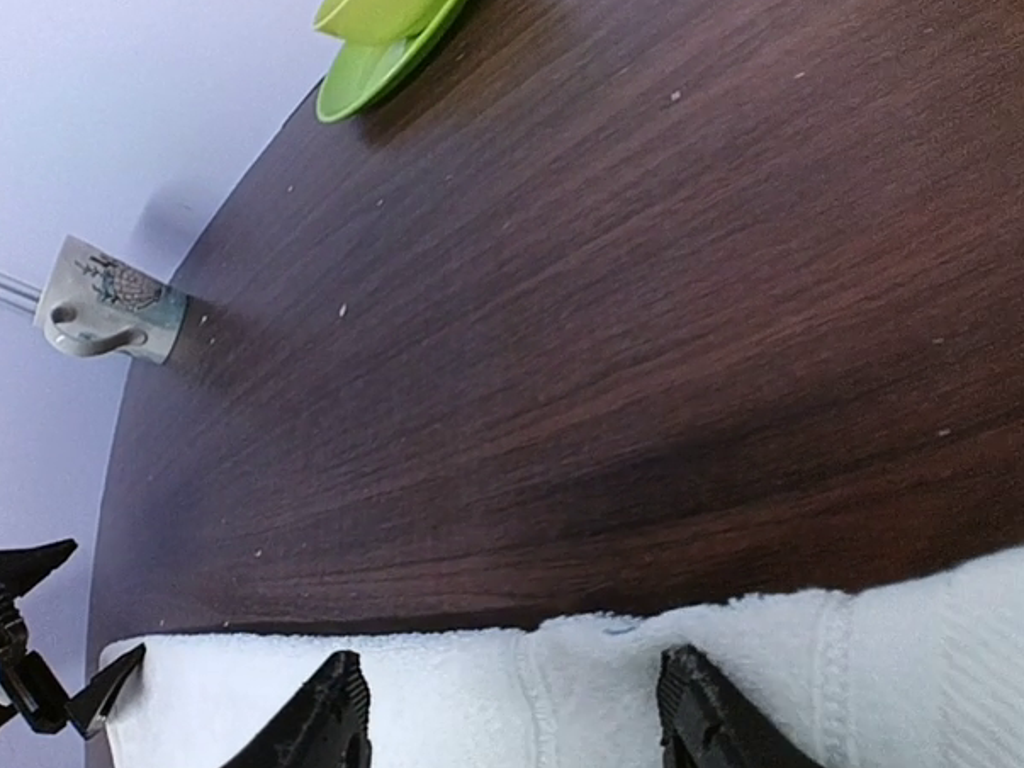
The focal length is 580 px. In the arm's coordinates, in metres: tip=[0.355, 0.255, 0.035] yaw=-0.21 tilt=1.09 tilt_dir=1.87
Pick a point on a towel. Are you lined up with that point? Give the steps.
Towel: pixel (907, 682)
Going straight down, the gripper lands at: (592, 673)
Offset right in the picture ≈ 0.062 m
Offset up in the picture ≈ -0.007 m
Picture right, in the arm's axes = (cos(yaw), sin(yaw)) = (cos(-0.21), sin(-0.21)) = (0.978, -0.208)
Picture up, in the arm's axes = (-sin(yaw), cos(yaw)) = (0.208, 0.978)
Move = offset right × picture right + offset up × picture up = 0.062 × (0.978, -0.208) + (-0.007) × (0.208, 0.978) = (0.059, -0.020) m
Target = tip + move = (0.355, 0.255) + (0.059, -0.020) = (0.414, 0.235) m
Length of the move = √(0.059² + (-0.020)²) = 0.062 m
Lined up (within 0.02 m)? 0.062 ≥ 0.02, so no
